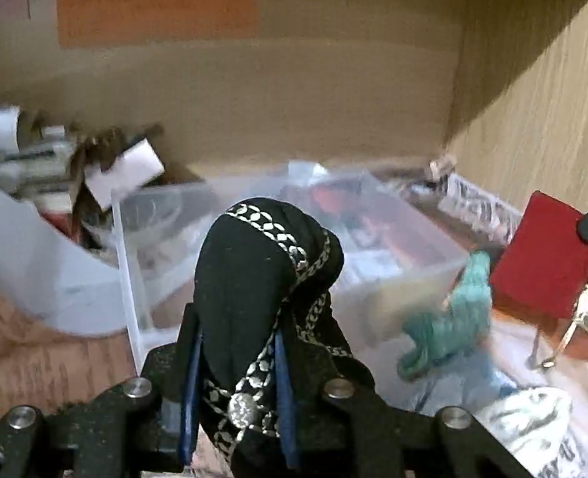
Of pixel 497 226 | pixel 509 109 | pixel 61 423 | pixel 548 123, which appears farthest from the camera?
pixel 497 226

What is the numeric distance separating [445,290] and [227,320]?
250 mm

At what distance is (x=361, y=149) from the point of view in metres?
0.513

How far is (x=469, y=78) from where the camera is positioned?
482mm

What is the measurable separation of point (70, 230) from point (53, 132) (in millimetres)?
94

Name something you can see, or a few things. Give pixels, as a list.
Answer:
- clear plastic box (178, 252)

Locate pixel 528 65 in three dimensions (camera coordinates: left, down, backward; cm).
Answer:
(-30.6, -20.8, -38.2)

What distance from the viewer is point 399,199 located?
355 mm

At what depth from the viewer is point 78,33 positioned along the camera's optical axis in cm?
29.3

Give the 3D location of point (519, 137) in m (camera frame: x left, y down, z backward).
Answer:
(-0.301, -0.125, -0.428)

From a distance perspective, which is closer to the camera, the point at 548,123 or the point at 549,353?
the point at 549,353

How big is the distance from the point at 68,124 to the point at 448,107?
1.701ft

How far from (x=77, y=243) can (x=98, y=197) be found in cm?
4.7

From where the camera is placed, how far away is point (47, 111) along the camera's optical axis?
1.051 feet

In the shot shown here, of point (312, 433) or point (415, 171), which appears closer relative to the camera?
point (312, 433)

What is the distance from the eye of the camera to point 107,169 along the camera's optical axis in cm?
31.3

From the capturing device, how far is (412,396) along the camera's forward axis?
219 millimetres

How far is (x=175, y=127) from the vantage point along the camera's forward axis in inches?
15.53
